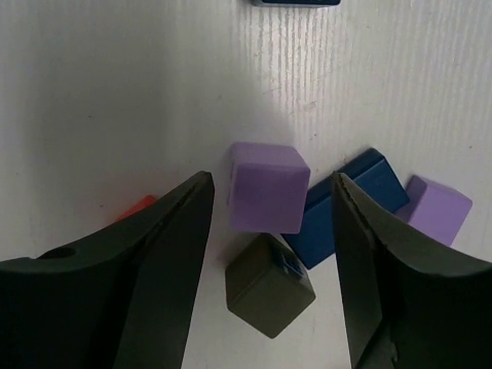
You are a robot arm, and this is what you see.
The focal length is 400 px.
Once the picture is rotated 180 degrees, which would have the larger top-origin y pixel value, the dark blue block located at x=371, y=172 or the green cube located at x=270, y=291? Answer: the dark blue block
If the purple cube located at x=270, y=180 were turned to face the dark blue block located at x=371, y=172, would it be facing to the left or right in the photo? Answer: right
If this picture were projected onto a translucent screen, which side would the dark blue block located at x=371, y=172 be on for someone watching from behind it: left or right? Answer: left
